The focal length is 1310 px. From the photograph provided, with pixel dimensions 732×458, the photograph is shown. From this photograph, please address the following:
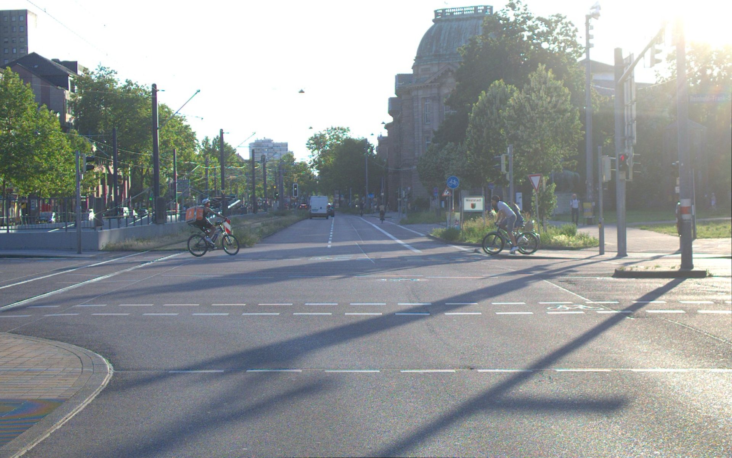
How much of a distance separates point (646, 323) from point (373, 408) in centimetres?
782

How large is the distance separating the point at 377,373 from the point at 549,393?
1742 mm

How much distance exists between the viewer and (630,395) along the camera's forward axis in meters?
10.5

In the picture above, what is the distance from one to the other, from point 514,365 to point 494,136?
5793 cm

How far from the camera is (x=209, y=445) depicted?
8424 millimetres

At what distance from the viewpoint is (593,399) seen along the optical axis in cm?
1036

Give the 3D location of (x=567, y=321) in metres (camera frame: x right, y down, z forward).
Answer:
(2.69, 1.27, 17.23)

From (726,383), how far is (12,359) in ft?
22.3

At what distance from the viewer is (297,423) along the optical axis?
9.23 m

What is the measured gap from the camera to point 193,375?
464 inches

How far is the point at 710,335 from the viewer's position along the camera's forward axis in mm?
15248

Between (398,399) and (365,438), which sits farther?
(398,399)

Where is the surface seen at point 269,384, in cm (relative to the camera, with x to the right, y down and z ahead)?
(-81, 137, 1130)

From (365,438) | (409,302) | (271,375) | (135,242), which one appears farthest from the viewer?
(135,242)

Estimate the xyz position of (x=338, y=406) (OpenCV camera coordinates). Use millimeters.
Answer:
(-190, 1375, 9957)

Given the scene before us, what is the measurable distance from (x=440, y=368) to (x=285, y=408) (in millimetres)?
2710

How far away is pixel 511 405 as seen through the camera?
33.1 ft

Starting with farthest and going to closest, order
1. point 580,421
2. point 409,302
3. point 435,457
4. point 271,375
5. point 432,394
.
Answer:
point 409,302 → point 271,375 → point 432,394 → point 580,421 → point 435,457

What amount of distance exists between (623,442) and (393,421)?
168 centimetres

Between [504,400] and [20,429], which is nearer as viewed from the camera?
[20,429]

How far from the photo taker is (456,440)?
8625 millimetres

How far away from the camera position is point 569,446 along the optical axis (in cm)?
835

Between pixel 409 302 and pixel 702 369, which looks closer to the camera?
pixel 702 369
